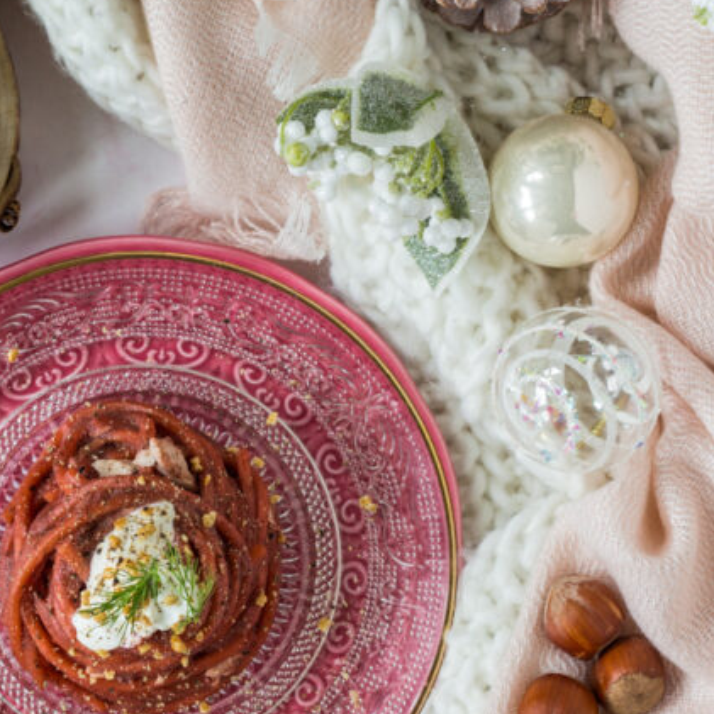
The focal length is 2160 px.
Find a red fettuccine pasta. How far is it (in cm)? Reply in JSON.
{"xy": [202, 546], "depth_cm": 65.5}
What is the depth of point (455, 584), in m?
0.671
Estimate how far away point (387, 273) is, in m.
0.657
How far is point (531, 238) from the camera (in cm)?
64.2
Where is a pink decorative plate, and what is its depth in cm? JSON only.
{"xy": [224, 390], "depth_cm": 68.3}
